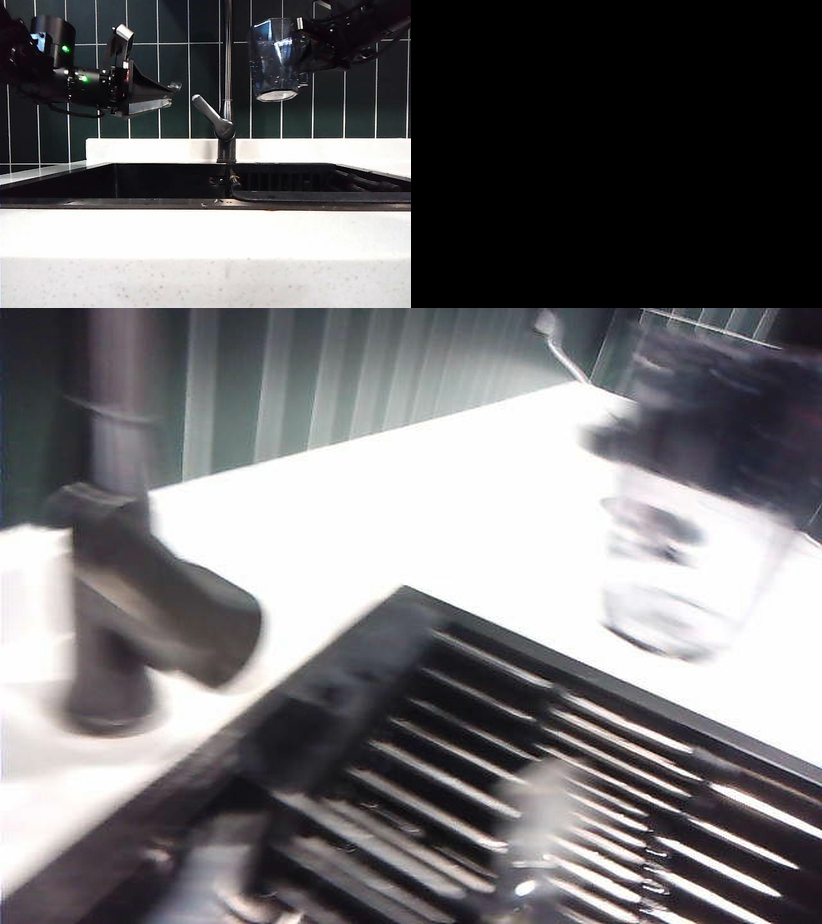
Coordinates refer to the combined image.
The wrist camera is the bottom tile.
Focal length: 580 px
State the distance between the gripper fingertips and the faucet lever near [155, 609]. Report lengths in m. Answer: 0.15 m
